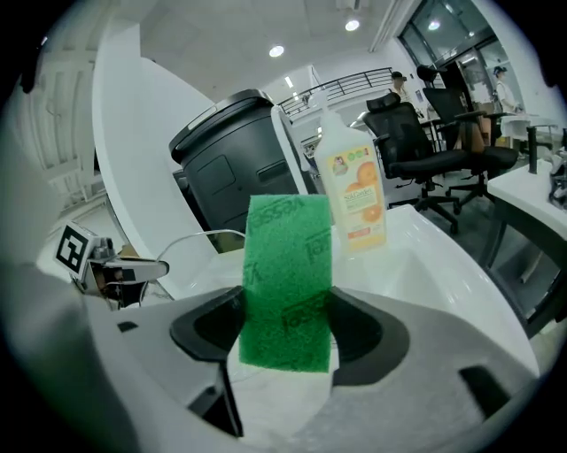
Which of the two, the spot at pixel 190,231 or the spot at pixel 320,276, is further from the camera?
Answer: spot at pixel 190,231
how far between the spot at pixel 249,295 and the spot at pixel 297,248
(in mm)
Answer: 49
Can you tell if the spot at pixel 249,295 is more than 52 mm away from the camera? Answer yes or no.
Answer: Yes
What depth does the camera see the spot at pixel 252,169 at (mm)?
Answer: 476
Estimate depth: the spot at pixel 297,248. (in mm)
Answer: 96
What's the depth to the spot at pixel 312,311 (mm)?
Answer: 83
Please report the distance between the lens and the spot at pixel 168,253. (in mm)
Answer: 382
The spot at pixel 320,276 is how far from the spot at pixel 312,311 (mm)?
Answer: 26
